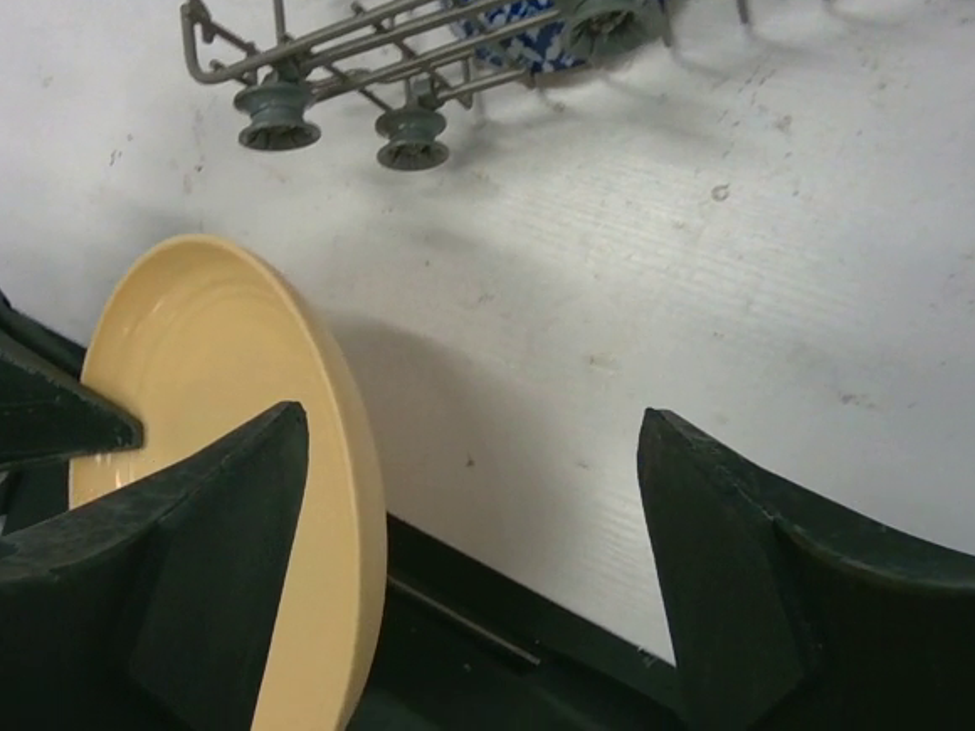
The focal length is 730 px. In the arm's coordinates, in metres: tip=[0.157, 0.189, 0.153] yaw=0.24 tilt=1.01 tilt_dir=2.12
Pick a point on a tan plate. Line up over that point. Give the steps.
Tan plate: pixel (210, 345)
Going straight down, the gripper lands at: (641, 396)
Gap right in the image: about -0.162 m
Gap up in the image: about 0.020 m
Image right, in the arm's axes = (cos(yaw), sin(yaw)) = (cos(0.24), sin(0.24)) = (0.971, 0.238)
Image up, in the arm's axes = (-sin(yaw), cos(yaw)) = (-0.238, 0.971)
Move = gap right * image right + gap up * image up = -0.162 * (0.971, 0.238) + 0.020 * (-0.238, 0.971) = (-0.162, -0.019) m
Target = tip + move = (0.157, 0.189) + (-0.162, -0.019) = (-0.005, 0.170) m
Length of the move = sqrt((-0.162)^2 + (-0.019)^2) = 0.163 m
Lined up before the move (within 0.02 m)? 0.163 >= 0.02, so no
